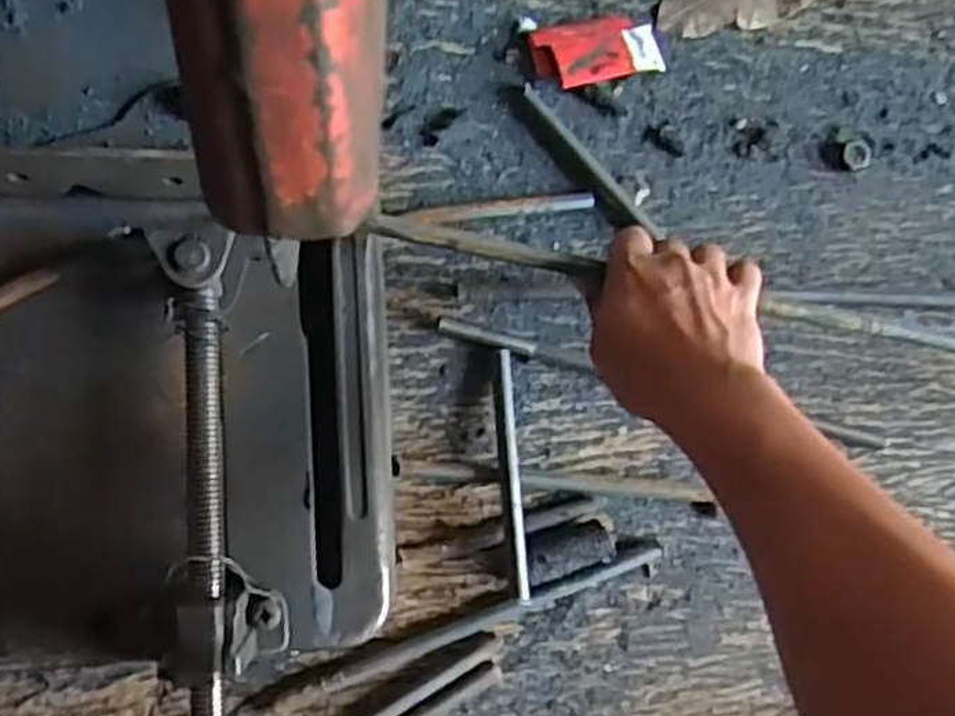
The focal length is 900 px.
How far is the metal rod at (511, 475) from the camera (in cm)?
54.4
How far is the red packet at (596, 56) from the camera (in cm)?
59.0
